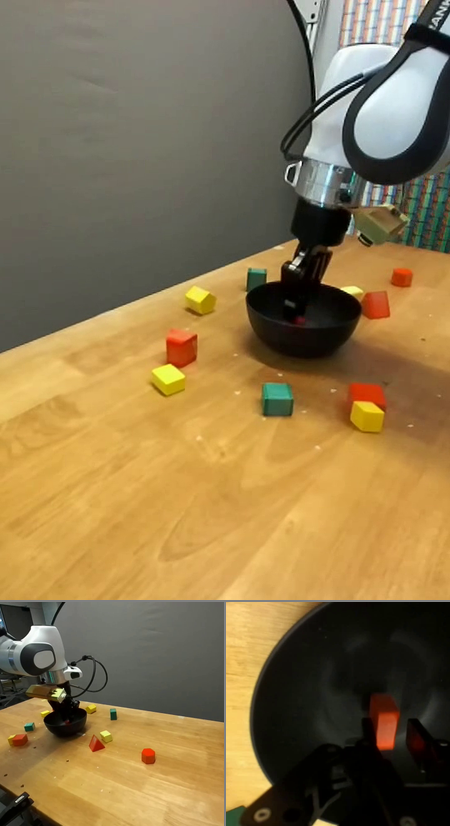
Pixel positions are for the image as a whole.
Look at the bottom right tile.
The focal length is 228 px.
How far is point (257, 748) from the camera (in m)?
0.133
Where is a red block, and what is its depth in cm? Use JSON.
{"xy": [386, 726], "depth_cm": 15.8}
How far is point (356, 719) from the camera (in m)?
0.203
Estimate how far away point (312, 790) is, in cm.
9.5
